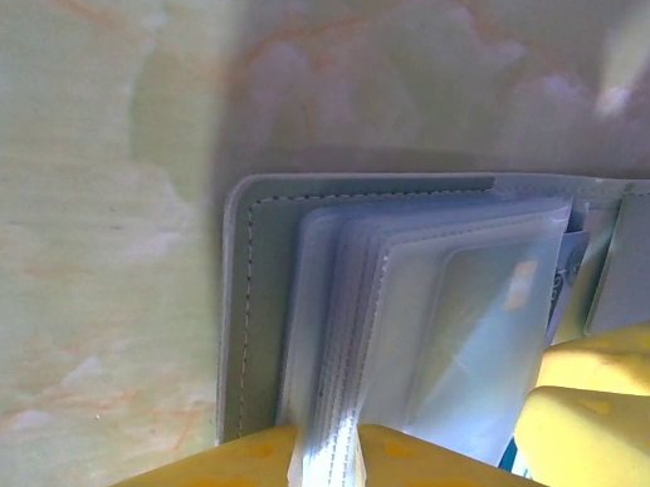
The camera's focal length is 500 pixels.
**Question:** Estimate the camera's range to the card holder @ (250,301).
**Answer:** 3.3 in.

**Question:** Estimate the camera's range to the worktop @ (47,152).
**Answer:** 2.5 in.

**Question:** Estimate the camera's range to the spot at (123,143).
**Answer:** 2.6 in.

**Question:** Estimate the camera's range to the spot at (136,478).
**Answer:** 2.7 in.

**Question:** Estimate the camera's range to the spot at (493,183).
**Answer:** 4.2 in.

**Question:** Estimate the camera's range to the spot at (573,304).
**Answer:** 5.4 in.

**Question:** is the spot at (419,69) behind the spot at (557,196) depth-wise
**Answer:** No.

